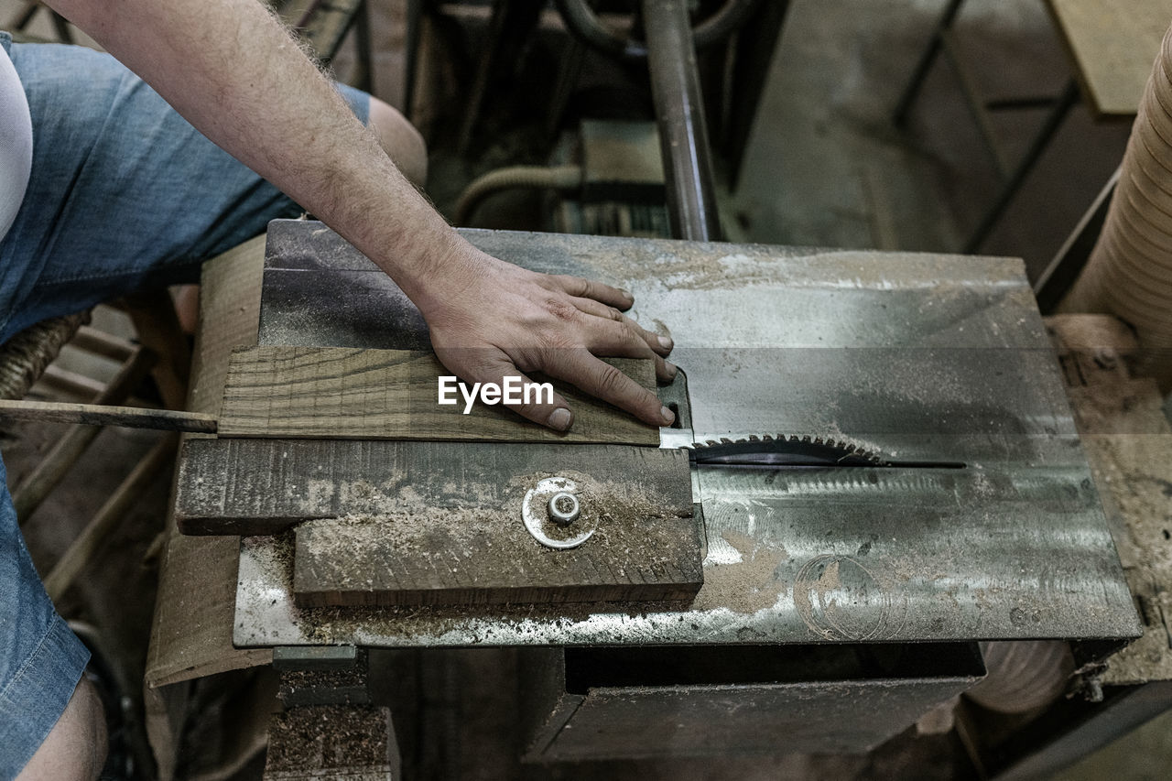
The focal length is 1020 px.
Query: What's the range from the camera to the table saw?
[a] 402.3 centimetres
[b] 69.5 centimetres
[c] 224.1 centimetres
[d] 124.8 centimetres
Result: b
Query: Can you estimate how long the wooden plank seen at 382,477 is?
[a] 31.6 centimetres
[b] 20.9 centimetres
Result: a
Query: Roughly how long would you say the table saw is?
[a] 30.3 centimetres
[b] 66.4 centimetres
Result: b
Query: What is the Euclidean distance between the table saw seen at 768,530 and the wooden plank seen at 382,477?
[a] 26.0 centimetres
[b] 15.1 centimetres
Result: a
